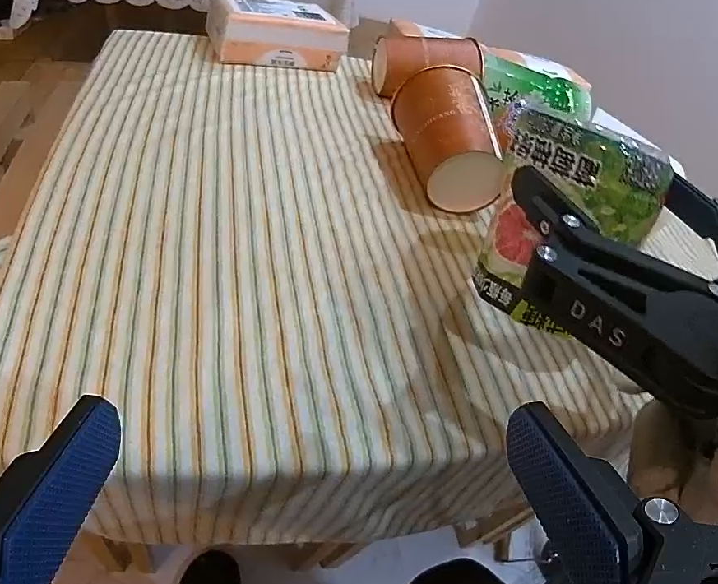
**Question:** What distance separates pixel (271, 537) from the camera (millimetres)?
**Answer:** around 230 mm

**Question:** How far off is pixel (204, 342) from whoever took this picture (millimetres)?
**Answer:** around 202 mm

**Question:** what depth is pixel (372, 397) at
(Unit: millimetres)
**Answer:** around 209 mm

**Question:** Could you work out the distance between pixel (609, 106) and pixel (507, 369) (millimetres)?
**Answer:** around 1241 mm

**Question:** Identify the one closer to the camera: pixel (609, 549) or pixel (507, 369).
**Answer:** pixel (609, 549)

**Question:** What's the range from the camera to pixel (609, 106) (millimetres)?
**Answer:** around 1185 mm

**Question:** What's the depth of pixel (560, 124) in this frame (millimetres)?
**Answer:** around 196 mm

